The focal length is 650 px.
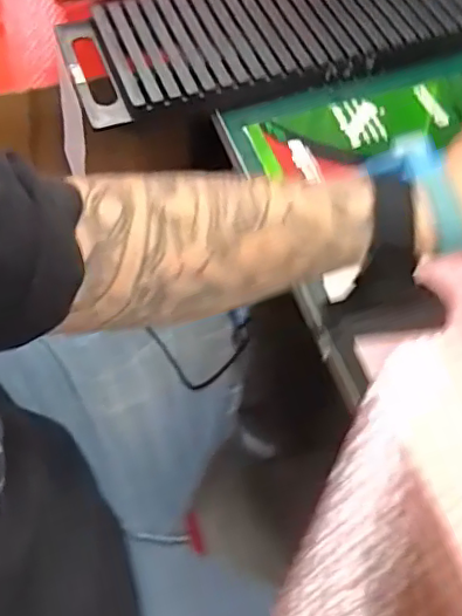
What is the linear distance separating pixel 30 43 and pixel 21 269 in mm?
828

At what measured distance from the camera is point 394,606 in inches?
14.30

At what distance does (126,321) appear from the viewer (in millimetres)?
374

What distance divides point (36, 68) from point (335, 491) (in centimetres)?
85.0

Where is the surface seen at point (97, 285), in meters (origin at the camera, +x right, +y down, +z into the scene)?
(-0.071, -0.013, 0.352)

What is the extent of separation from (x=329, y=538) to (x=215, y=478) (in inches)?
30.86

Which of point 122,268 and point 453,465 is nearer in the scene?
point 122,268

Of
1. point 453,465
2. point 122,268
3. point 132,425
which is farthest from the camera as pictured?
point 132,425

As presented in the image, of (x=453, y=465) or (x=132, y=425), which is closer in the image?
(x=453, y=465)

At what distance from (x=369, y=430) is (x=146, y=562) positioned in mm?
209

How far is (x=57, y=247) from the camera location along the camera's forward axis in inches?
12.49

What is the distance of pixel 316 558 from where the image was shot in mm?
373

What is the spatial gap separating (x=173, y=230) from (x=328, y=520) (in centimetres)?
18.3

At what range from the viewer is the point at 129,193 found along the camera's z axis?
354 millimetres

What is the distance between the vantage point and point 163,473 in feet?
1.852

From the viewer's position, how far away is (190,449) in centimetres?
60.0

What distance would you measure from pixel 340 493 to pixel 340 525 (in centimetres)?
1.7

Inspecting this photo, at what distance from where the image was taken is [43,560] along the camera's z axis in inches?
11.75

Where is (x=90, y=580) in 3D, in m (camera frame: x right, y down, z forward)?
(-0.072, 0.138, 0.353)

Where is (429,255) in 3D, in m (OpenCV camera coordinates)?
(0.112, -0.030, 0.362)

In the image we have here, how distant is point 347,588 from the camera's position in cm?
37.2

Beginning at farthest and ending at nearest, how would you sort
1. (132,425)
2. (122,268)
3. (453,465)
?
(132,425) → (453,465) → (122,268)
